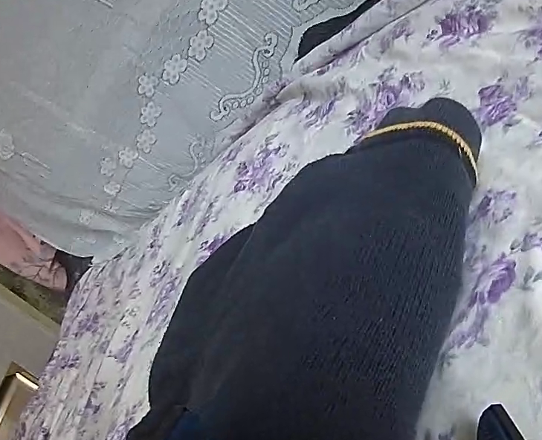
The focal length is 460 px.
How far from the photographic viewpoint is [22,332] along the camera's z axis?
1589 millimetres

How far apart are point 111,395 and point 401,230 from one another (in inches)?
14.85

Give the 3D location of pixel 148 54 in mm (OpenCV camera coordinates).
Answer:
(-198, -265, 675)

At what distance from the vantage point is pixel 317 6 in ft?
1.82

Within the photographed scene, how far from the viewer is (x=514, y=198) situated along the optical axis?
16.3 centimetres

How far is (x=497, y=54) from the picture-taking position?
242 mm

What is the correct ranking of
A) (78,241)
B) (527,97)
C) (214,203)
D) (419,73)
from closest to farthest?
(527,97)
(419,73)
(214,203)
(78,241)

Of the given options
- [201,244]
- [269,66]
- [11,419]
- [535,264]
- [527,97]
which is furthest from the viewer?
[11,419]

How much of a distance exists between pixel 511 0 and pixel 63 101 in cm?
75.9

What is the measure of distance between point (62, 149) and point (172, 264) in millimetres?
530

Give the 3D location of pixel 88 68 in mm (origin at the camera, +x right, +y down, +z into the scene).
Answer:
(-319, -267, 716)

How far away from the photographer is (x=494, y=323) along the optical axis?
0.13m

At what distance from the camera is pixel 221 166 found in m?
0.54

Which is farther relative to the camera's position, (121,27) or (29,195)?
(29,195)

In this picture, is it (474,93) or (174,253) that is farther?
(174,253)

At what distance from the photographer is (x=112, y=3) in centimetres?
62.5

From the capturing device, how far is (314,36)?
22.75 inches

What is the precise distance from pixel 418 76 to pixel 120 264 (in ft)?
2.56

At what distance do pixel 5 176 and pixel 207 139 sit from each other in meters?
0.57

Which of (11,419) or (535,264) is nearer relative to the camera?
(535,264)

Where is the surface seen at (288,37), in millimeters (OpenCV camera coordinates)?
(16, -253, 596)

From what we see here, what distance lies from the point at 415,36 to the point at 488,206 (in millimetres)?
206

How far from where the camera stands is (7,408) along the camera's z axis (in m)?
1.40
